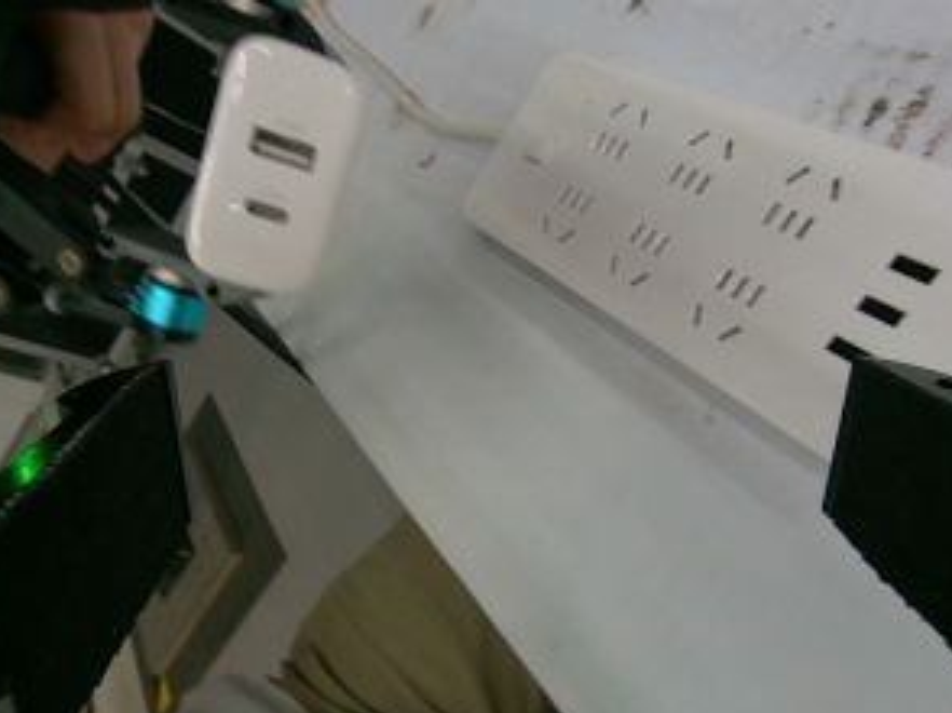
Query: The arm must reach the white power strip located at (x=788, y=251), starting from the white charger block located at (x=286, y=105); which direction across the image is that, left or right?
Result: right
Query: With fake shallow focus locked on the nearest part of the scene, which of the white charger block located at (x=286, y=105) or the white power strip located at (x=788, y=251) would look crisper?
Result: the white charger block
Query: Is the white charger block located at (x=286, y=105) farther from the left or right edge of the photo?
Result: right
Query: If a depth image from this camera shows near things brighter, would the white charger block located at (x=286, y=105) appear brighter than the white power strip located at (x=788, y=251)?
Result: yes
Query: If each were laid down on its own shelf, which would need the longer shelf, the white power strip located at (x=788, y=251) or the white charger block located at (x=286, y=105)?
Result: the white power strip
